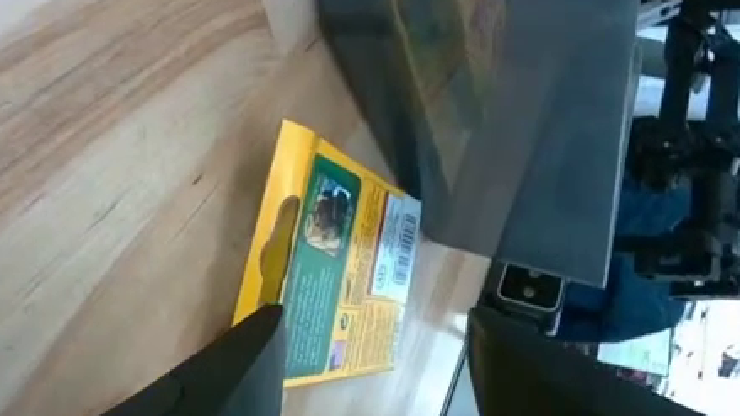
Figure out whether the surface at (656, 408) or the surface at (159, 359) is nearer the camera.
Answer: surface at (656, 408)
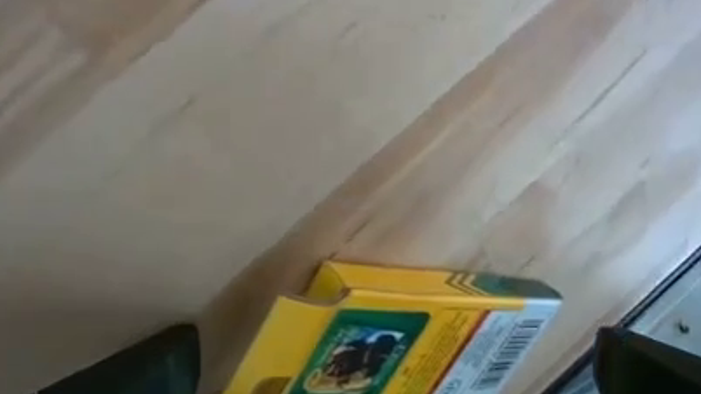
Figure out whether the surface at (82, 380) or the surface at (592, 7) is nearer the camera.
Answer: surface at (82, 380)
